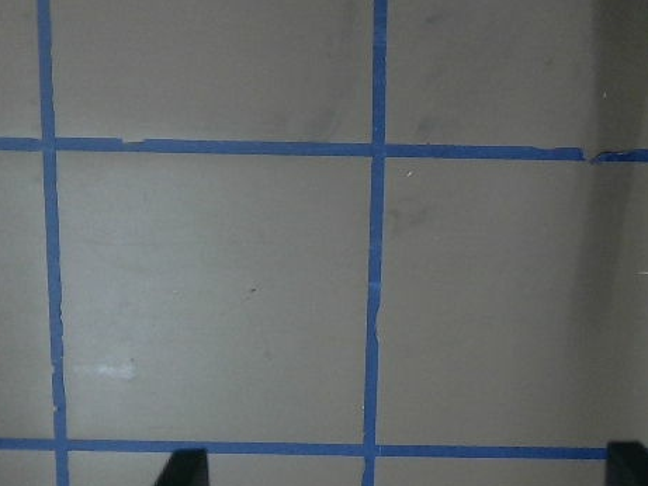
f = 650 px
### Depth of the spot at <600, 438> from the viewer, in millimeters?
Around 517 mm

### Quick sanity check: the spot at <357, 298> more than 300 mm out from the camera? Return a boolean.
True

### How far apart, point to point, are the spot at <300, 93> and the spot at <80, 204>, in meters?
Around 0.185 m

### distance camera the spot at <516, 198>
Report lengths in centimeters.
Around 48.5 cm

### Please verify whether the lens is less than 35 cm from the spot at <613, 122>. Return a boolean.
False

